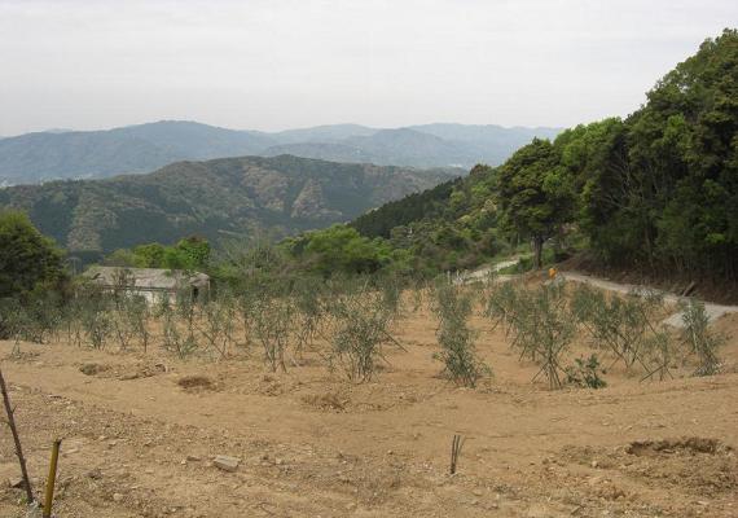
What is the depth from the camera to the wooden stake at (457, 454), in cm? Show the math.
Opposite edges: (458, 434), (453, 475)
Real span across the line of sight ≈ 38.8 cm
Apparent span = sqrt((458 - 453)^2 + (475 - 434)^2) = 41 px
Focal length ≈ 630 px
Distance from the camera = focal length * real span / apparent span = 630 * 38.8 / 41 = 596.2 cm
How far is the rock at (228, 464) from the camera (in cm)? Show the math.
Opposite edges: (212, 460), (239, 465)
Real span across the line of sight ≈ 26.5 cm
Apparent span = sqrt((239 - 212)^2 + (465 - 460)^2) = 27 px
Distance from the camera = focal length * real span / apparent span = 630 * 26.5 / 27 = 618.3 cm
